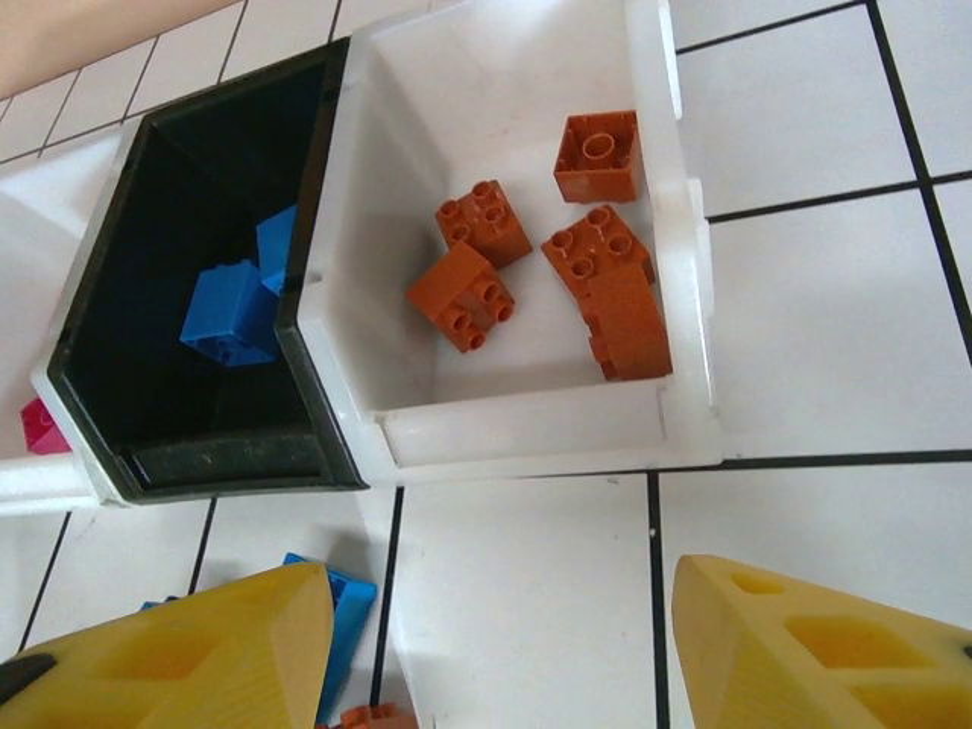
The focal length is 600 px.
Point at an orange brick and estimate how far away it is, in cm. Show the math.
Pixel: (599, 243)
Edges: (565, 283), (635, 237)
Size in pixels = √((635 − 565)² + (283 − 237)²) = 84 px
Real size ≈ 3.0 cm
Distance = focal length × real size ÷ size in pixels = 600 × 3.0 ÷ 84 = 21.4 cm
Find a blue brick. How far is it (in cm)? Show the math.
Pixel: (231, 315)
Edges: (229, 266), (229, 366)
Size in pixels = 366 − 266 = 100 px
Real size ≈ 5.0 cm
Distance = focal length × real size ÷ size in pixels = 600 × 5.0 ÷ 100 = 30.0 cm
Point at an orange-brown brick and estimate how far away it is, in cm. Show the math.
Pixel: (480, 219)
Edges: (464, 197), (502, 266)
Size in pixels = √((502 − 464)² + (266 − 197)²) = 79 px
Real size ≈ 3.5 cm
Distance = focal length × real size ÷ size in pixels = 600 × 3.5 ÷ 79 = 26.6 cm
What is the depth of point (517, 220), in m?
0.25
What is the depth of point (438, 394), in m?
0.25
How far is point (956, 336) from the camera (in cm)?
18.9
